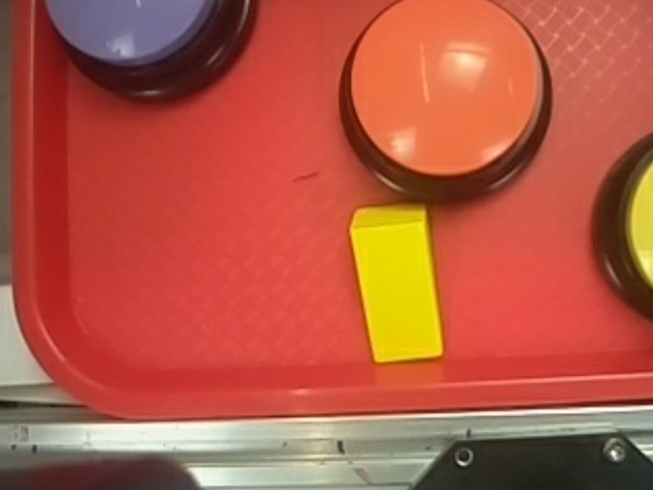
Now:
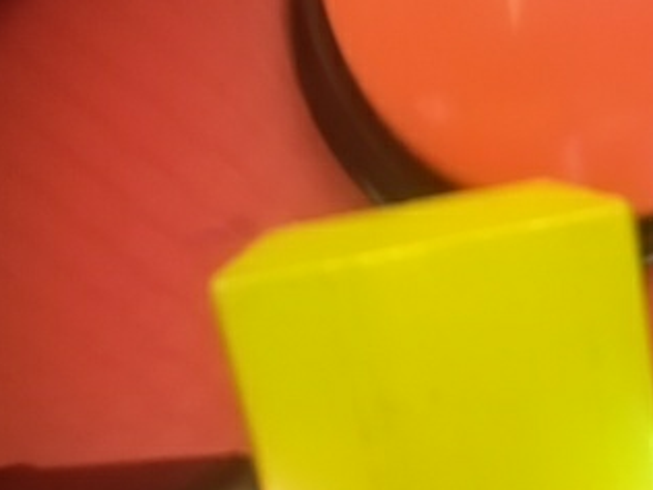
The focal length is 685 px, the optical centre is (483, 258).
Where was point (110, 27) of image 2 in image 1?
[274, 95]
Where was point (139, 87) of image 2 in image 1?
[284, 120]
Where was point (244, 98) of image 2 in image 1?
[325, 128]
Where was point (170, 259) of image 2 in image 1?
[289, 188]
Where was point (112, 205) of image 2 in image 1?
[269, 165]
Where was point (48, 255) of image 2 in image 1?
[241, 182]
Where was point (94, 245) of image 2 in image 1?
[260, 180]
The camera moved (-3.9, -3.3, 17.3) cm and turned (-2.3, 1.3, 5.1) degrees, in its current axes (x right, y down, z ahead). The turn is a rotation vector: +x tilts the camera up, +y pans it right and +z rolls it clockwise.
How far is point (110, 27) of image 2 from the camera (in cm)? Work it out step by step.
Same point in image 1: (274, 95)
Lens distortion: too large to triangulate
Depth ~ 11.2 cm
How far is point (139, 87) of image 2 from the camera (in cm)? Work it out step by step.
Same point in image 1: (284, 120)
Lens distortion: too large to triangulate
Depth ~ 11.2 cm
